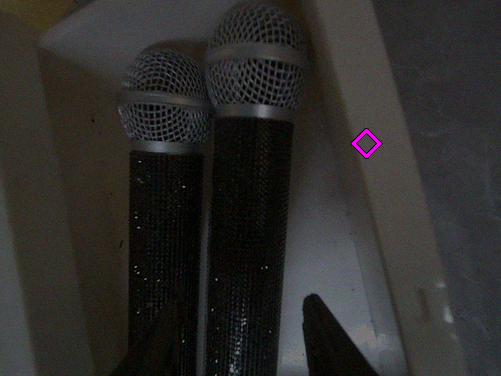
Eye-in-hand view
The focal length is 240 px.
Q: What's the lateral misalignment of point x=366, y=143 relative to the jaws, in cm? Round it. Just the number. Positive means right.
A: +4
